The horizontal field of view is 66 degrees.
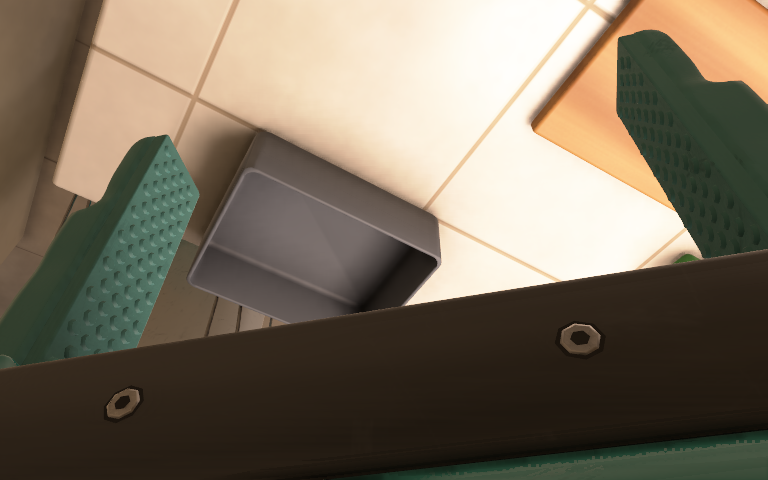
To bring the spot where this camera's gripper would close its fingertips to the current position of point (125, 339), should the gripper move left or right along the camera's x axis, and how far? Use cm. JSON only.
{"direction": "left", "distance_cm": 5.3}

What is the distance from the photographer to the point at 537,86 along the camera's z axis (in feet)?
1.257

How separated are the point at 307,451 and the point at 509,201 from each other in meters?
0.400

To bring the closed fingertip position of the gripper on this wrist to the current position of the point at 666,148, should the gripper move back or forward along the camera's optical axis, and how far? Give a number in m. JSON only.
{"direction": "back", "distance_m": 0.035}

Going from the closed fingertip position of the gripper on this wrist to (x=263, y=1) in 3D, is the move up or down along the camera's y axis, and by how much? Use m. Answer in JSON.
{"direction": "up", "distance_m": 0.112}

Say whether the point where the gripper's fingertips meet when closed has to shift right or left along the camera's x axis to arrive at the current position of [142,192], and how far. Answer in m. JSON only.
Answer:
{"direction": "left", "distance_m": 0.056}

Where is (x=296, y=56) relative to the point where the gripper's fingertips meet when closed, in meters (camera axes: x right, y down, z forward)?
(-0.056, -0.086, 0.224)

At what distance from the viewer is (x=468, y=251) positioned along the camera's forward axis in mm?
473

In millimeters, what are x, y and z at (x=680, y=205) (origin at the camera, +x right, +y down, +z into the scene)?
(56, -6, 112)

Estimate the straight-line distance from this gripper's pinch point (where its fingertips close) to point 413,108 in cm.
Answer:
25.2

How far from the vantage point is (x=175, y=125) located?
0.407 meters

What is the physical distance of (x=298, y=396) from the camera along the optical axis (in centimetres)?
6.2

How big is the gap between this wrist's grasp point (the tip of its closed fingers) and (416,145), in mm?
266

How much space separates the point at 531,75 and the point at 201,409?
35.6 centimetres

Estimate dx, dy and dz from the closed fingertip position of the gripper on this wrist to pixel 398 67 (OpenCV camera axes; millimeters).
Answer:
(8, -80, 227)

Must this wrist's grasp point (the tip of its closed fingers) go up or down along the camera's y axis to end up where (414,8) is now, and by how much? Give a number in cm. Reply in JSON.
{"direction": "up", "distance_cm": 10.8}

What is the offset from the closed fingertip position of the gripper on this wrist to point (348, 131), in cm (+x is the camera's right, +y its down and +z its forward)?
(-2.5, -4.5, 25.7)

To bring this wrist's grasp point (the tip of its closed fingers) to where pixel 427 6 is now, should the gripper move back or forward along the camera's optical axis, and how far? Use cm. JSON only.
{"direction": "forward", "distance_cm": 20.3}

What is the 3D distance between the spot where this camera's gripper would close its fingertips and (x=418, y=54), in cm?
23.9

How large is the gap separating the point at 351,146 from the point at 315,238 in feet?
0.285
